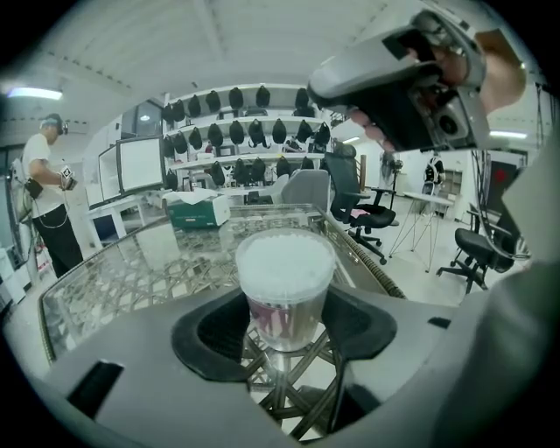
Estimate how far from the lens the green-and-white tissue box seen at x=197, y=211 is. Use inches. Approximately 12.2 in.
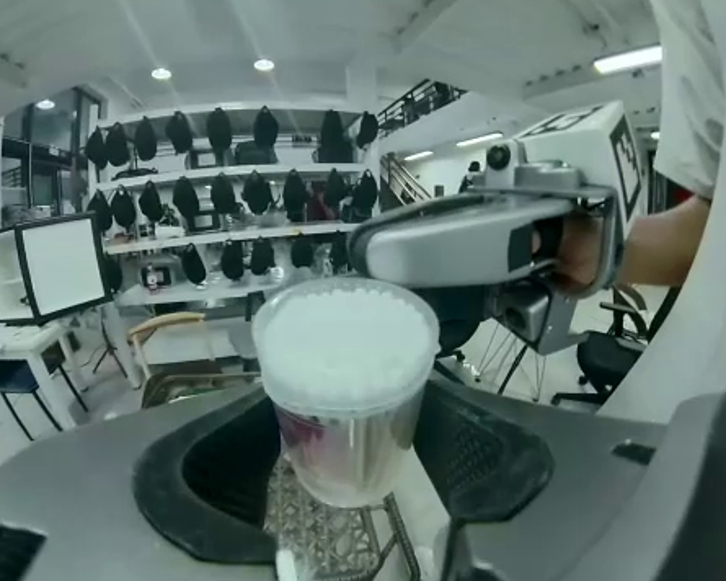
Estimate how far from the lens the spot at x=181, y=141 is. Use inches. Approximately 43.3 in.
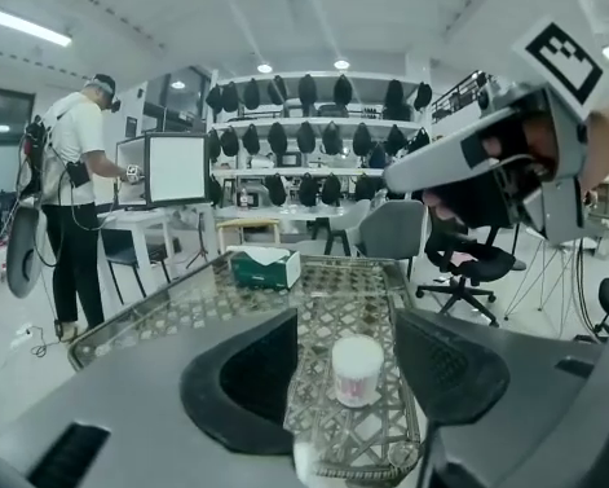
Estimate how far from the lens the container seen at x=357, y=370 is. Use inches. Approximately 7.4 in.
